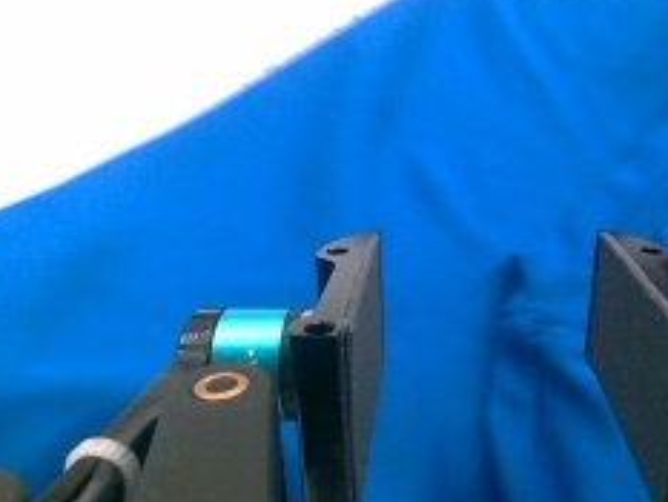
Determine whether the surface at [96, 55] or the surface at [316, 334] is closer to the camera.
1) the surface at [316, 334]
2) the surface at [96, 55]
1
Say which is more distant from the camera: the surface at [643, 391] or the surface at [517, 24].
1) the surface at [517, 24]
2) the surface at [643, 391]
1
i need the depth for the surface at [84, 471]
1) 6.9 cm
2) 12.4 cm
1
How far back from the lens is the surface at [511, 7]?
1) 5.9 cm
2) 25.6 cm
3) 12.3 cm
2
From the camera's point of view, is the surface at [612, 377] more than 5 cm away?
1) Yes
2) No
1
